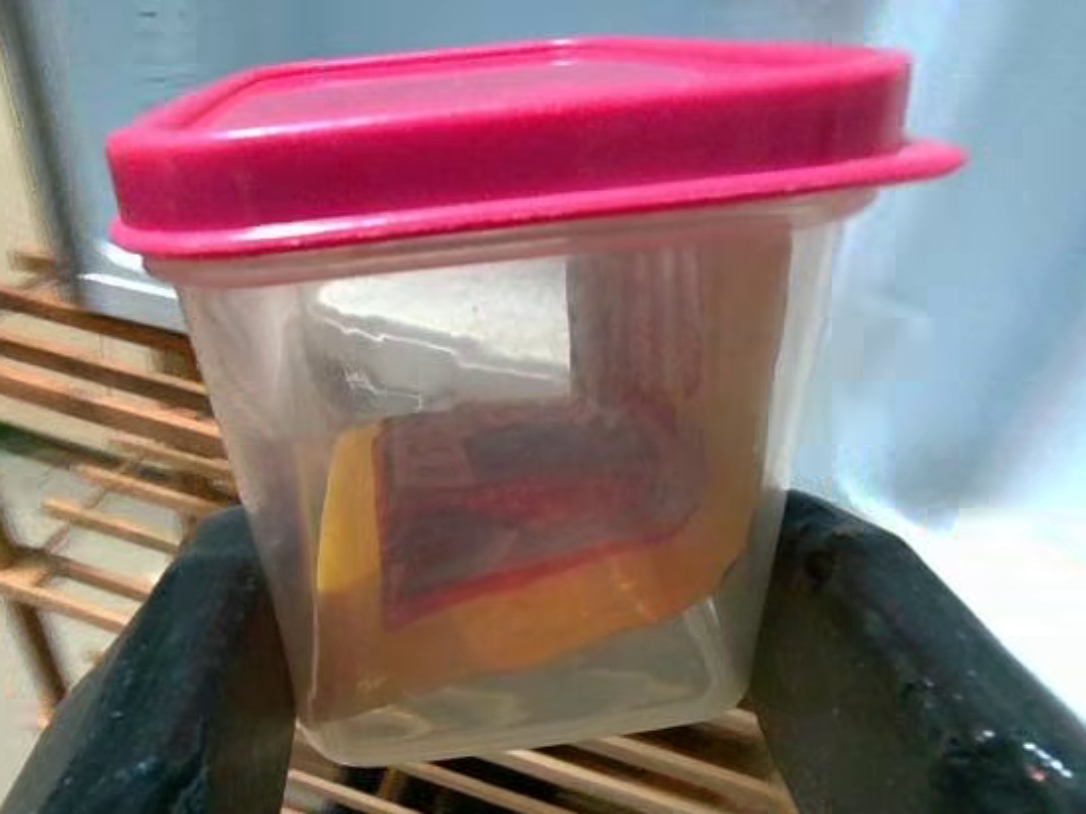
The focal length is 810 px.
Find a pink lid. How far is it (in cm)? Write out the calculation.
Position in the image: (493, 137)
Edges: (113, 177), (907, 89)
Size in pixels = sqrt((907 - 113)**2 + (177 - 89)**2) = 799 px
Real size ~ 5.8 cm
Distance from the camera = focal length * real size / size in pixels = 810 * 5.8 / 799 = 5.9 cm
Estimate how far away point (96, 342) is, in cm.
44.7
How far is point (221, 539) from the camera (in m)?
0.08
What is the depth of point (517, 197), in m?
0.06
